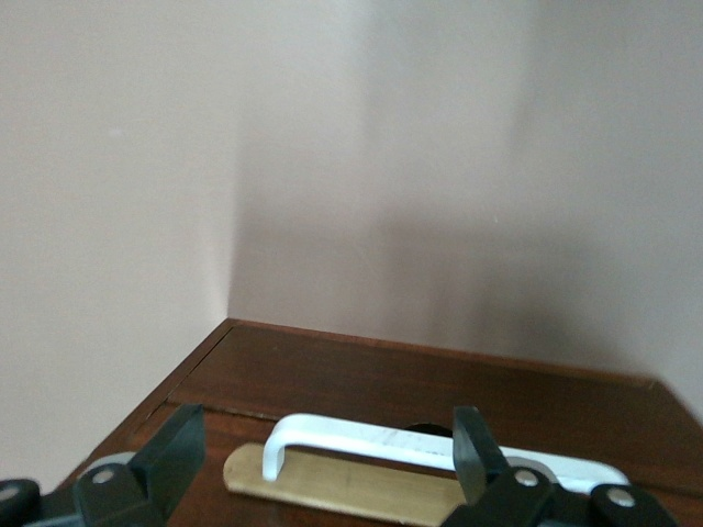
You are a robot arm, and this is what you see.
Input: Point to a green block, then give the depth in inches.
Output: No green block in view
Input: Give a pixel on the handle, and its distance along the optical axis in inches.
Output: <374, 441>, 7.4 inches
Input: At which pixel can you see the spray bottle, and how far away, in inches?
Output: Not in frame
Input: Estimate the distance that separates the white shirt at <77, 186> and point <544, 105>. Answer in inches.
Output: Not visible
